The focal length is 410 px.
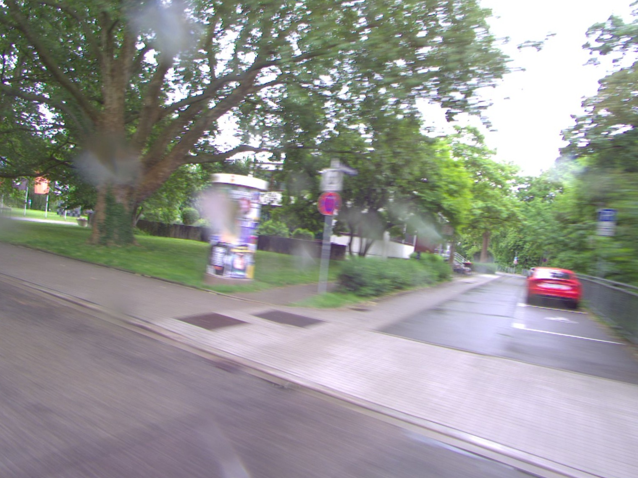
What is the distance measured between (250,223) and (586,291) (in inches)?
543

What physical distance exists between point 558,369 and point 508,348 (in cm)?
123

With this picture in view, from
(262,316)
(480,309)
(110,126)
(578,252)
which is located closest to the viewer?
(262,316)

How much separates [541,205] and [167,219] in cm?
3819

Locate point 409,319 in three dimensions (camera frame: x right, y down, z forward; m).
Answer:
(2.10, 1.81, 9.54)

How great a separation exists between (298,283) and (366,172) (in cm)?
1269

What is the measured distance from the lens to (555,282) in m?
15.0

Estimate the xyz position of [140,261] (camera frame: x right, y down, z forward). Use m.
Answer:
(-5.73, 0.70, 13.36)

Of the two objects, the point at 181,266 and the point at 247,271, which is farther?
the point at 181,266

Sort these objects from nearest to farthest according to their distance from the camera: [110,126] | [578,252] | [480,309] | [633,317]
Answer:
[633,317] < [480,309] < [110,126] < [578,252]

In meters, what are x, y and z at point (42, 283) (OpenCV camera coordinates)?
(-6.01, 0.93, 9.02)

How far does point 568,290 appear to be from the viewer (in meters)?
14.8

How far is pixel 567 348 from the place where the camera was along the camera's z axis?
7.91 m

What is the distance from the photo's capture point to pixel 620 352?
7.98m

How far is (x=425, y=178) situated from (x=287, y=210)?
987cm

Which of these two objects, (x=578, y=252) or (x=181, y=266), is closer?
(x=181, y=266)

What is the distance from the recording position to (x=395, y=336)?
749cm

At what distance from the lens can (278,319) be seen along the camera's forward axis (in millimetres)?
7989

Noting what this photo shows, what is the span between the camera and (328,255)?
104 ft

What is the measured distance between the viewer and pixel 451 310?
11.8m

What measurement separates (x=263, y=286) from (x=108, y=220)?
312 inches

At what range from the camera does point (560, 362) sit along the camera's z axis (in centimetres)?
664

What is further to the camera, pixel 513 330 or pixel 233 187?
pixel 233 187
